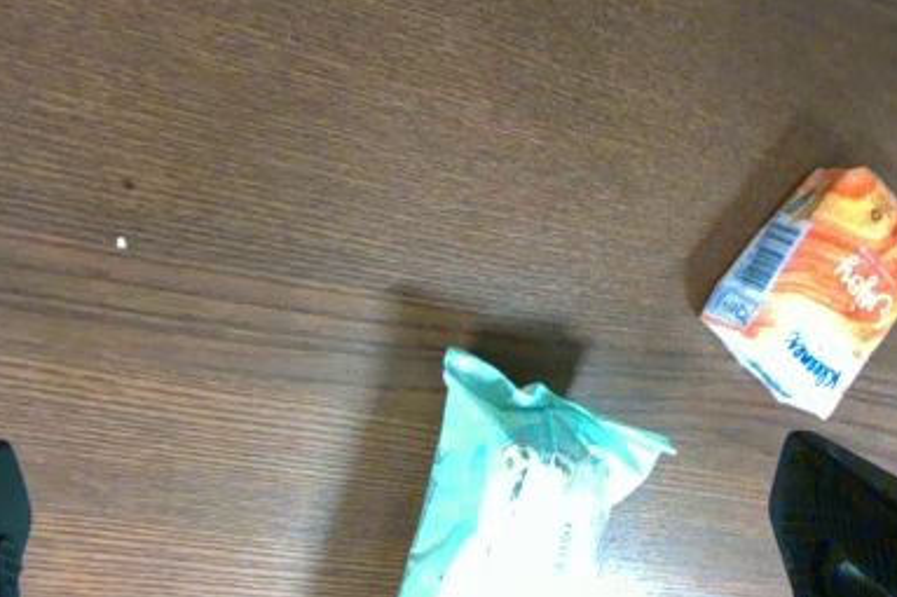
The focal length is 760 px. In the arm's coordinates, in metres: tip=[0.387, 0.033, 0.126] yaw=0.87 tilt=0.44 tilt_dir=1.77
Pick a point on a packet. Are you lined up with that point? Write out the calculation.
Packet: at (811, 296)
Spot straight below the gripper: (269, 272)
Gap right in the picture ≈ 0.179 m
Gap up in the picture ≈ -0.012 m
Picture right, in the arm's axes = (cos(yaw), sin(yaw)) = (cos(0.87), sin(0.87)) = (0.645, 0.764)
Picture up, in the arm's axes = (-sin(yaw), cos(yaw)) = (-0.764, 0.645)
Move = gap right × picture right + gap up × picture up = 0.179 × (0.645, 0.764) + (-0.012) × (-0.764, 0.645) = (0.125, 0.129) m
New position = tip + move = (0.387, 0.033) + (0.125, 0.129) = (0.512, 0.162) m
Length of the move = √(0.125² + 0.129²) = 0.180 m
Lined up (within 0.02 m)? 0.180 ≥ 0.02, so no
